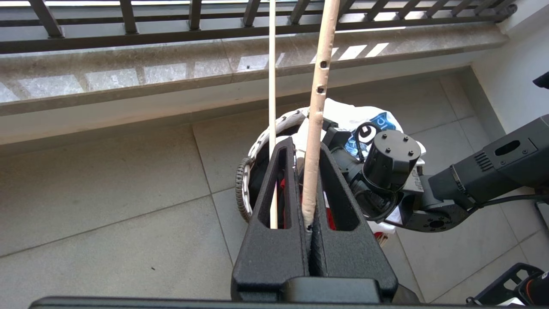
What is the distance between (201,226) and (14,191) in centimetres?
48.6

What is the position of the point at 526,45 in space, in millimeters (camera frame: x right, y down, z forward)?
(1061, -472, 1160)

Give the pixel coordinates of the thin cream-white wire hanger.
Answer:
[317,128]

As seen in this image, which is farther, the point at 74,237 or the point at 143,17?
the point at 74,237

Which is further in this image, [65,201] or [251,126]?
[251,126]

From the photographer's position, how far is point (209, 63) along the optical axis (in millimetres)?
683

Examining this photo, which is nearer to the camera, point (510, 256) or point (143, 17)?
point (143, 17)

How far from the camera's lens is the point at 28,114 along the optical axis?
57.7 cm

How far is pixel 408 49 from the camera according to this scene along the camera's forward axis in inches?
37.30

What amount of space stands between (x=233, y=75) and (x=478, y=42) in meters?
1.02

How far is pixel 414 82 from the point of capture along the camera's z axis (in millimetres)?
1327

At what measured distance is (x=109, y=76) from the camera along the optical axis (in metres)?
0.60

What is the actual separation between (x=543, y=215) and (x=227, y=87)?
1578mm

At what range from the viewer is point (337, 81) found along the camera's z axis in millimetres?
985

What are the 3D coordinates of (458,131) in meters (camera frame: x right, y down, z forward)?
(0.891, -0.129, 1.336)

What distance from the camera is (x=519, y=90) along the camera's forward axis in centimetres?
122.5

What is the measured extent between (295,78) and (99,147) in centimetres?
60.7

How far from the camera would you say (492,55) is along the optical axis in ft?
4.21
